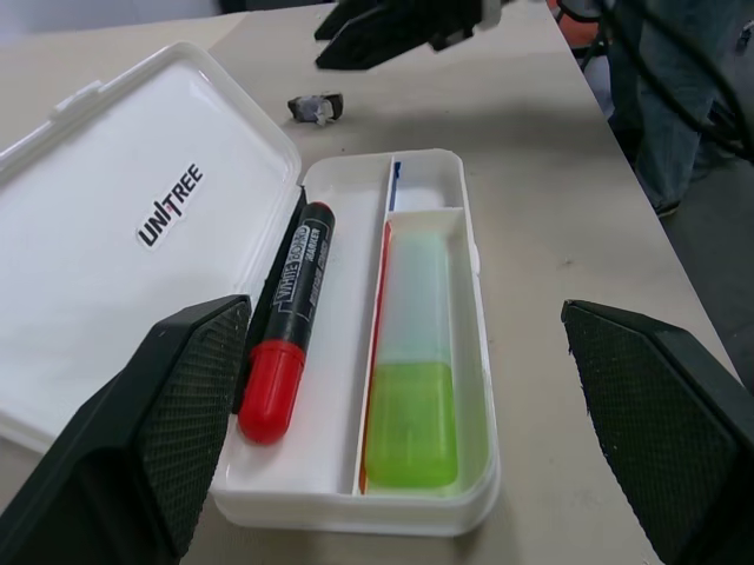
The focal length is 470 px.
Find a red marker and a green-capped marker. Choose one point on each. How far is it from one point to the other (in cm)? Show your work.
Red marker: at (289, 319), depth ≈ 16.4 cm
Green-capped marker: at (412, 376), depth ≈ 14.9 cm
Difference in the image plane ≈ 4.6 cm
Depth difference = 16.4 − 14.9 = 1.5 cm
Total distance = √(difference in the image plane² + depth difference²) = √(4.6² + 1.5²) = 4.8 cm
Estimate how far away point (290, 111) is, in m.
0.328
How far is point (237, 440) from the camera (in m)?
0.145
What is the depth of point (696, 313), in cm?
16.4
